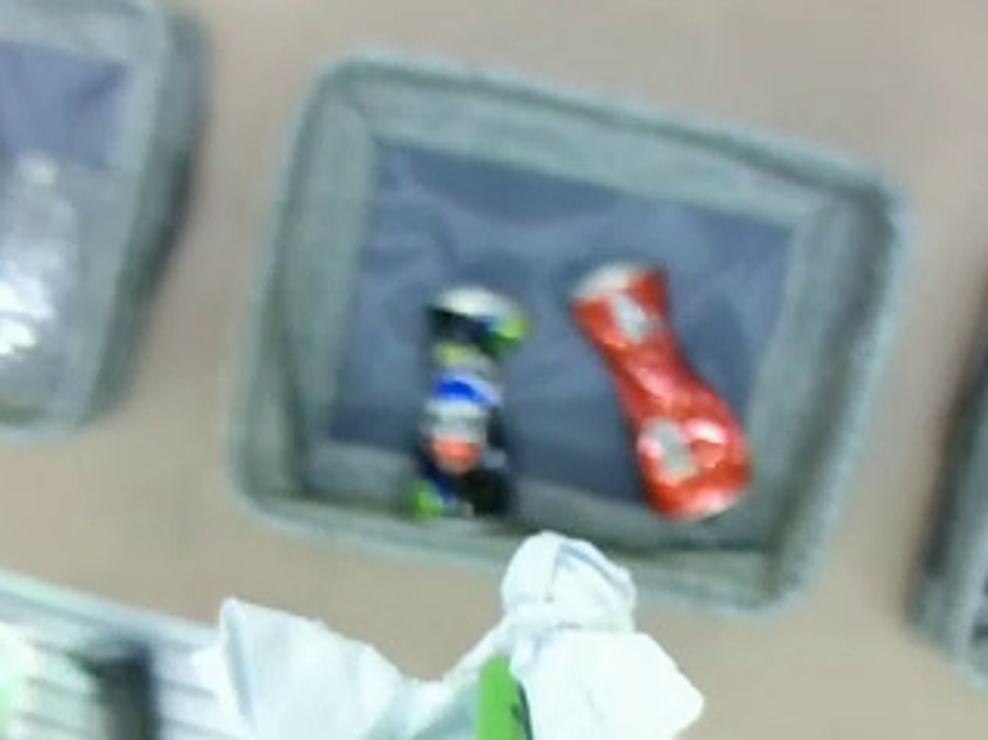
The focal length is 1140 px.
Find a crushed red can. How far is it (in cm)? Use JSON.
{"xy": [692, 450], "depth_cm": 54.1}
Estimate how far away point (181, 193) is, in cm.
55.9
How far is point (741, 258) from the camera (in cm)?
56.2
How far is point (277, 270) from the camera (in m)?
0.511
